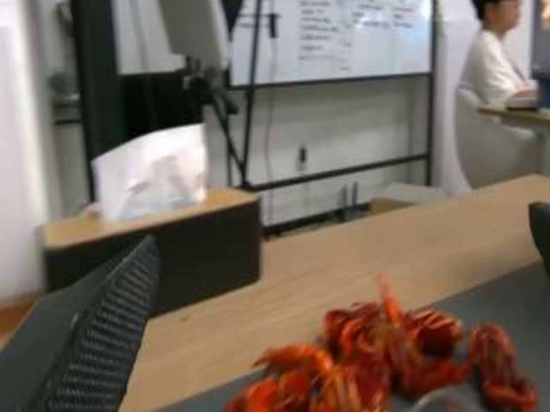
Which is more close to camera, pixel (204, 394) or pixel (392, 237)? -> pixel (204, 394)
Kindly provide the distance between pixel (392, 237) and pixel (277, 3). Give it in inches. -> ~78.6 in
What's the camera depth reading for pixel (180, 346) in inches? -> ~17.3 in
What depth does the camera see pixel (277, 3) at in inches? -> ~95.8 in
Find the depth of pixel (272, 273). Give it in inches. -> ~22.2 in
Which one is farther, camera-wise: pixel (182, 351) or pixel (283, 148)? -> pixel (283, 148)
